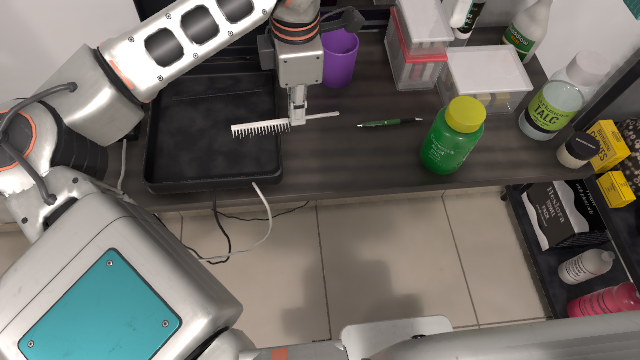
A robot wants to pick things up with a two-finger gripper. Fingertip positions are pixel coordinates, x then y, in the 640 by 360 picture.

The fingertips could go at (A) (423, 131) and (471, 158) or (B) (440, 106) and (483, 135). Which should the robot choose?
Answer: B

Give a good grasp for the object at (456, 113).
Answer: [[436, 111], [484, 135]]

